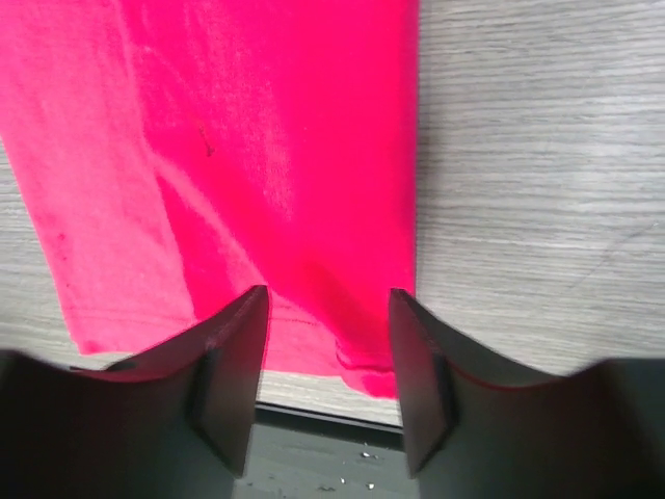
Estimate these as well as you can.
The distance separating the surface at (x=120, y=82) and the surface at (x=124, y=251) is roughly 3.6 in.
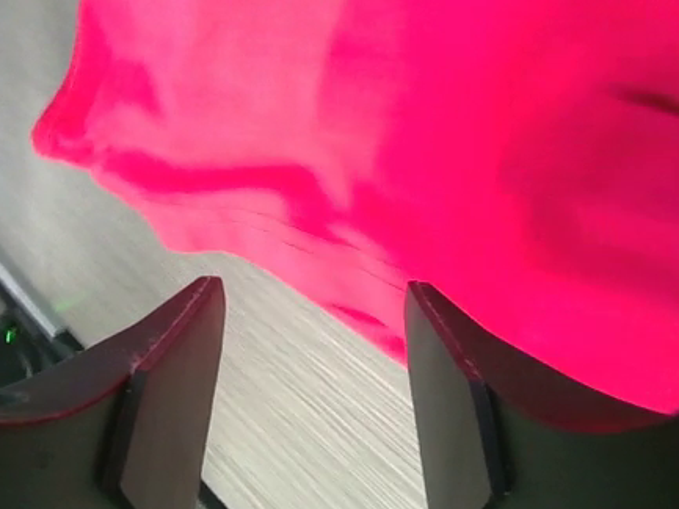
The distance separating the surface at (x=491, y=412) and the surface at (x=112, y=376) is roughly 1.9 in.
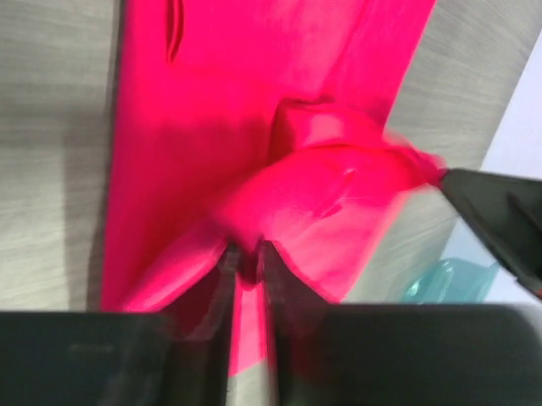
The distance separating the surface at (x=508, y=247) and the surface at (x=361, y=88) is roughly 5.2 in.
